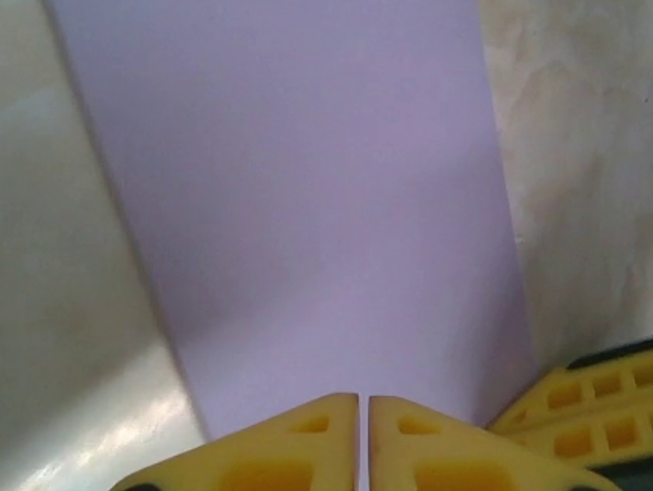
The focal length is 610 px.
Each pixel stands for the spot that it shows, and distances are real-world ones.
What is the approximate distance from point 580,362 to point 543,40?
0.311 feet

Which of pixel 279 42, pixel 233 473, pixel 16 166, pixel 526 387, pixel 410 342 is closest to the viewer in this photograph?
pixel 233 473

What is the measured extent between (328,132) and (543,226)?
8.2 centimetres

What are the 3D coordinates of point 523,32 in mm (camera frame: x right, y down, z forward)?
(54, -58, 159)

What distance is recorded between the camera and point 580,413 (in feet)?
0.518

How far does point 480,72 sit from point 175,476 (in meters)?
0.122

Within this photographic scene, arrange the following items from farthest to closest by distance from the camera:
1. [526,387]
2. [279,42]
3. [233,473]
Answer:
1. [526,387]
2. [279,42]
3. [233,473]

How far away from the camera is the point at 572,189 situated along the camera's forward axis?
182 mm

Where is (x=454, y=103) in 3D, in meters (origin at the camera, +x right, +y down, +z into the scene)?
(0.032, -0.035, 0.147)

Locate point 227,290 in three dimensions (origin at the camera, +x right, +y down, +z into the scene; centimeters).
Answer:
(-1.9, 0.9, 11.9)

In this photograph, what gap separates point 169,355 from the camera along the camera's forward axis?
4.49 inches

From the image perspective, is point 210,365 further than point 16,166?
Yes

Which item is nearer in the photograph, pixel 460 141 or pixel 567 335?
pixel 460 141

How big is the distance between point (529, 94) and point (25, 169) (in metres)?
0.128

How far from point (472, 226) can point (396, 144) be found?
0.035 meters

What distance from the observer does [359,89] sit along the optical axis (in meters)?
0.130

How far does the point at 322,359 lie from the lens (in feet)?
0.443

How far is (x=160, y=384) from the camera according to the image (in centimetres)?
11.4

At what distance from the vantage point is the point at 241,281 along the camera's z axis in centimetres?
12.0

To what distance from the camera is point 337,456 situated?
7.3 centimetres

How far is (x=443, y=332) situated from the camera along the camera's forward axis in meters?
0.157

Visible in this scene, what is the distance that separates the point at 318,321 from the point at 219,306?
0.079 feet
